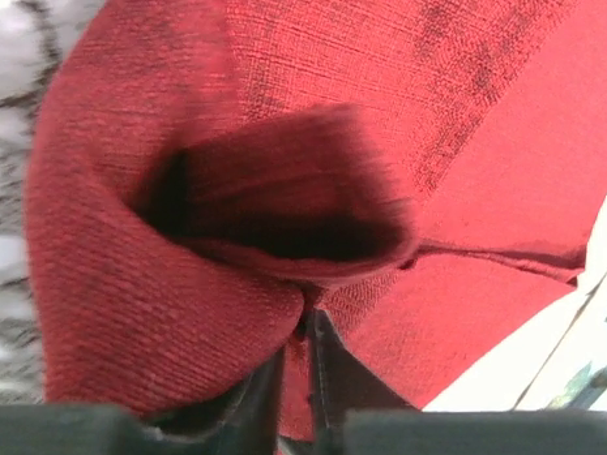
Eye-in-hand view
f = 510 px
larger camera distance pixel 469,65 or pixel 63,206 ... pixel 469,65
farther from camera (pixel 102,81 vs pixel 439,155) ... pixel 439,155
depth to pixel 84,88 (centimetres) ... 8.3
